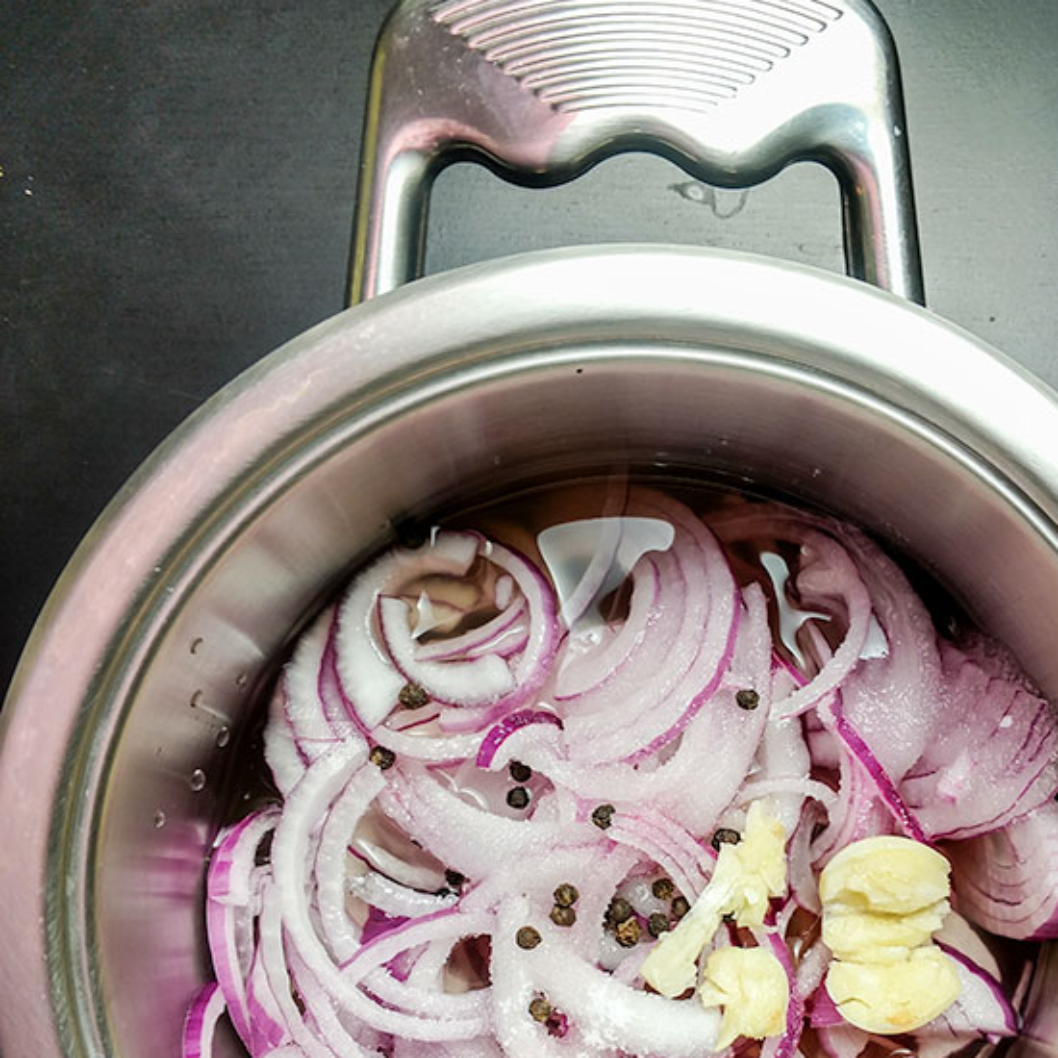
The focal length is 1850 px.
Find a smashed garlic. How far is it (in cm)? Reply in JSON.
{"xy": [887, 933], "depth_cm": 30.9}
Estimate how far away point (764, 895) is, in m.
0.310
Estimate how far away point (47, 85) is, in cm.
35.6
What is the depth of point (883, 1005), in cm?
30.7
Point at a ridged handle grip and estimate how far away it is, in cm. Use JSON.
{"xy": [635, 91], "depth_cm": 29.0}
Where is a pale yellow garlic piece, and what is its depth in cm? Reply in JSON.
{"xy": [722, 899], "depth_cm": 30.7}
